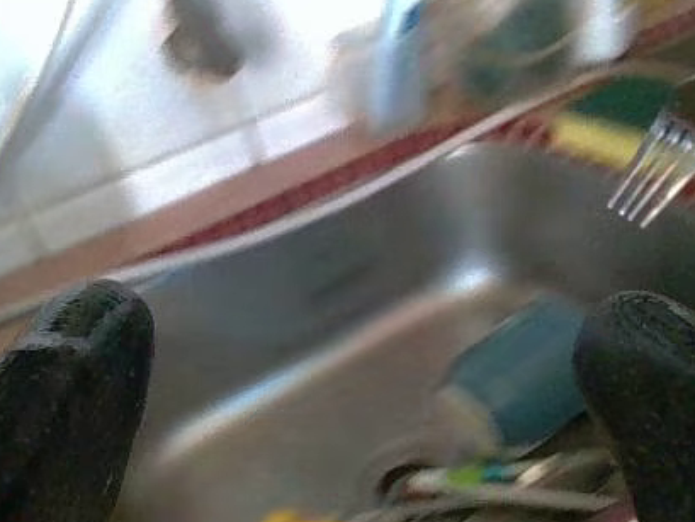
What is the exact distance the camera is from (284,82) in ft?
1.807

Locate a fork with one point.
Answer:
(677,148)

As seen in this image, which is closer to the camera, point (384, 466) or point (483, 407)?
point (483, 407)

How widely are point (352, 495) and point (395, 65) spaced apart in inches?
12.40

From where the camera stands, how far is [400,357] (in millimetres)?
563

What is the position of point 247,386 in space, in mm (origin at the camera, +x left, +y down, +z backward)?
(79, 99, -537)

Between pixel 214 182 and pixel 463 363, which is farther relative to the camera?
pixel 214 182

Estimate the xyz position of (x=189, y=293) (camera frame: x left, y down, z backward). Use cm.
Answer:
(11.2, 2.3, -48.2)

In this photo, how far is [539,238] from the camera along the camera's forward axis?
533 millimetres

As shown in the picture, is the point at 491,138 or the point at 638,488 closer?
the point at 638,488

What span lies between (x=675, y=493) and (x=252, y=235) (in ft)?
1.382

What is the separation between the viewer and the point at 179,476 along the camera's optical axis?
1.623 feet

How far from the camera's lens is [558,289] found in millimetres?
538

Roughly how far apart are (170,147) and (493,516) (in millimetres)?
351

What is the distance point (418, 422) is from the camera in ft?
1.660

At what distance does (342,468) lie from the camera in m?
0.495

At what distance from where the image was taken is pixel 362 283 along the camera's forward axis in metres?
0.557

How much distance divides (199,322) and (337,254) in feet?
0.383
